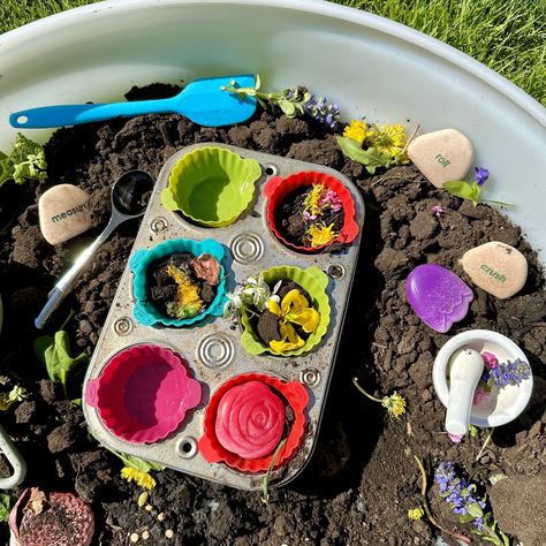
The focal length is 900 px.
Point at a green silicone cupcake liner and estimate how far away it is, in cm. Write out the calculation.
Location: (211, 186)
Edges: (161, 198), (260, 174)
Size in the image = sqrt((260 - 161)**2 + (198 - 174)**2) = 102 px
Physical size ~ 8.6 cm
Depth = focal length * physical size / size in the image = 900 * 8.6 / 102 = 75.9 cm
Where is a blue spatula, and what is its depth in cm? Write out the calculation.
Location: (184, 104)
Edges: (9, 120), (253, 99)
Size in the image = sqrt((253 - 9)**2 + (120 - 99)**2) = 245 px
Physical size ~ 21.2 cm
Depth = focal length * physical size / size in the image = 900 * 21.2 / 245 = 77.9 cm
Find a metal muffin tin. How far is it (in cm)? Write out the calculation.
Location: (221, 333)
Edges: (183, 471), (280, 157)
Size in the image = sqrt((280 - 183)**2 + (471 - 157)**2) = 329 px
Physical size ~ 25.8 cm
Depth = focal length * physical size / size in the image = 900 * 25.8 / 329 = 70.6 cm
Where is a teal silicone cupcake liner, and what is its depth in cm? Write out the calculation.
Location: (159, 253)
Edges: (133, 309), (222, 249)
Size in the image = sqrt((222 - 133)**2 + (309 - 249)**2) = 107 px
Physical size ~ 8.5 cm
Depth = focal length * physical size / size in the image = 900 * 8.5 / 107 = 71.5 cm
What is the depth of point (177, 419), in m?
0.69
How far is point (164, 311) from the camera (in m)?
0.72
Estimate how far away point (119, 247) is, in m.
0.75
